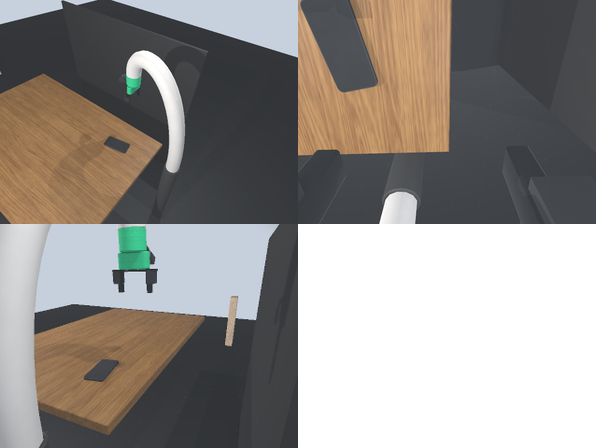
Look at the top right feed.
Guess how far the surface at x=353, y=168 is from the lens.

147.9 centimeters

how much deeper in the frame is the surface at x=571, y=73 than the phone located at x=340, y=43

21.7 centimeters

please estimate depth for the surface at x=578, y=99

52.3 centimeters

depth of the surface at x=375, y=194

160.6 centimeters

Depth of the surface at x=472, y=158 from the viewer?

149.5 centimeters

For this image, determine the depth of the surface at x=484, y=10.

106.2 centimeters

